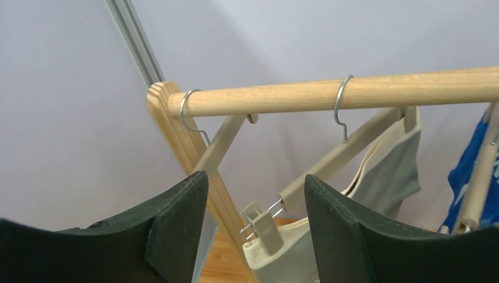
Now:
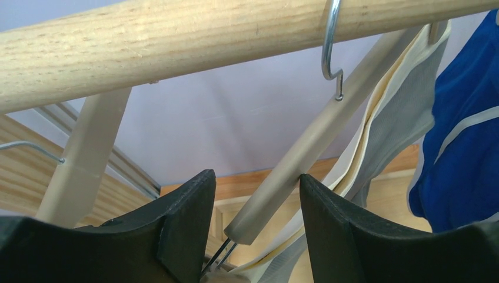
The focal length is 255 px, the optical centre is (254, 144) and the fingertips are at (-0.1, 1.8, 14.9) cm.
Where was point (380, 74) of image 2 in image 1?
[372, 137]
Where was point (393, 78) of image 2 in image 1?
[381, 143]
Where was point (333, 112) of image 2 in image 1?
[341, 148]
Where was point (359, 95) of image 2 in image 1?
[358, 143]
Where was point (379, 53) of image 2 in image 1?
[371, 123]
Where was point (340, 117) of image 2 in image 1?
[345, 152]
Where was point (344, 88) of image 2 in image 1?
[349, 137]
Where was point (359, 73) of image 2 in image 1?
[359, 131]
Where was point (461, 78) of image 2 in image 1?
[467, 160]
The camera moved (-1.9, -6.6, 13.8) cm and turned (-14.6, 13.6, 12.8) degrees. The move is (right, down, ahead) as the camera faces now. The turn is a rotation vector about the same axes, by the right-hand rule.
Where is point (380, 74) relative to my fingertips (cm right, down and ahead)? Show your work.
In image 1: (372, 137)
Lens distortion: small
Corrected for the turn = (372, 137) rotated by (14.6, -13.6, -12.8) degrees = (297, 54)
Disparity in x = 297 − 380 = -83 px
Pixels from centre = 297 − 254 = 43 px
Depth = (focal length × move right − pixels from centre × move ahead) ÷ disparity = (255 × (-1.9) − 43 × 13.8) ÷ (-83) = (-484.5 − 593.4) ÷ (-83) = -1077.9 ÷ (-83) = 13.0 cm
Right of the camera = (x − centre x) × depth ÷ focal length = (380 − 254) × 13.0 ÷ 255 = 6.4 cm
Down from the camera = (y − centre y) × depth ÷ focal length = (74 − 144) × 13.0 ÷ 255 = -3.6 cm
From the fingertips = (right, down, depth) − fingertips = (6.4, -3.6, 13.0) − (-0.1, 1.8, 14.9) = (6.5, -5.4, -1.9) cm
Between the fingers? no
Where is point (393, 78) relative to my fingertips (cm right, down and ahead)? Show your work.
In image 1: (381, 143)
Lens distortion: small
Corrected for the turn = (381, 143) rotated by (14.6, -13.6, -12.8) degrees = (306, 59)
Disparity in x = 306 − 393 = -87 px
Pixels from centre = 306 − 254 = 52 px
Depth = (focal length × move right − pixels from centre × move ahead) ÷ disparity = (255 × (-1.9) − 52 × 13.8) ÷ (-87) = (-484.5 − 717.6) ÷ (-87) = -1202.1 ÷ (-87) = 13.8 cm
Right of the camera ≈ 7.7 cm
Down from the camera ≈ -3.6 cm
From the fingertips = (right, down, depth) − fingertips = (7.7, -3.6, 13.8) − (-0.1, 1.8, 14.9) = (7.8, -5.4, -1.1) cm
Between the fingers? no
